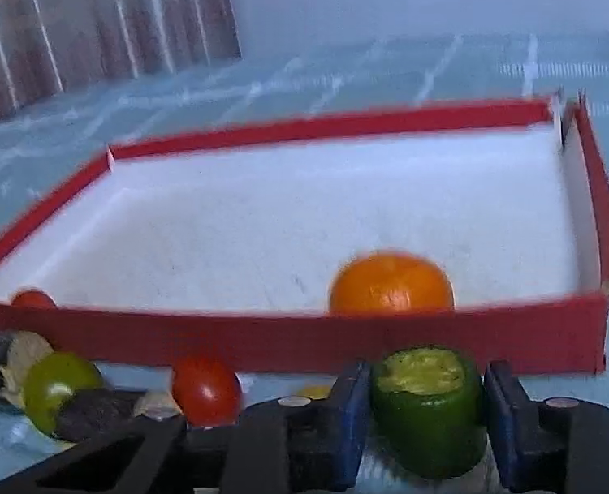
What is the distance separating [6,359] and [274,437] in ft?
0.584

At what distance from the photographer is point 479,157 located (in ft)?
1.099

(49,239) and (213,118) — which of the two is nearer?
(49,239)

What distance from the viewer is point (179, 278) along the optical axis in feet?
0.982

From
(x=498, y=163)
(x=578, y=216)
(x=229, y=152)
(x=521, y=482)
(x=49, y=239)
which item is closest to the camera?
(x=521, y=482)

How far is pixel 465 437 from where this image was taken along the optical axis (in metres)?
0.130

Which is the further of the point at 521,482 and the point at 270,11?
the point at 270,11

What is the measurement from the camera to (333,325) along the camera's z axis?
197mm

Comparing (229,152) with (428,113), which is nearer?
(428,113)

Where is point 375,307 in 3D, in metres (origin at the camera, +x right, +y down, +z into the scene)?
(0.023, 0.020, 0.201)

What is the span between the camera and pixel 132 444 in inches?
3.47

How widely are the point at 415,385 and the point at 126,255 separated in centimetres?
24.5

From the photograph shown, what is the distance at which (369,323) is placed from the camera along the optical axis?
0.629 ft

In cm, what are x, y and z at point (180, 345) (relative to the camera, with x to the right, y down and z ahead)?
(-4.8, 3.7, 22.8)

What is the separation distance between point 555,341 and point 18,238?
0.976ft

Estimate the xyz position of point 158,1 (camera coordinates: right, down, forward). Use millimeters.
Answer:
(-369, -575, 1346)

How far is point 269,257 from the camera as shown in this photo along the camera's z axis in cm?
29.8

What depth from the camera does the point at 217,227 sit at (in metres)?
0.338

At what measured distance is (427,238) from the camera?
0.922 ft

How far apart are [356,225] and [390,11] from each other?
99.4 cm

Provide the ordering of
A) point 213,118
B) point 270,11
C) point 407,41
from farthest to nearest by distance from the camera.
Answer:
1. point 270,11
2. point 407,41
3. point 213,118

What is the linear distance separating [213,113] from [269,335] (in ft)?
1.287
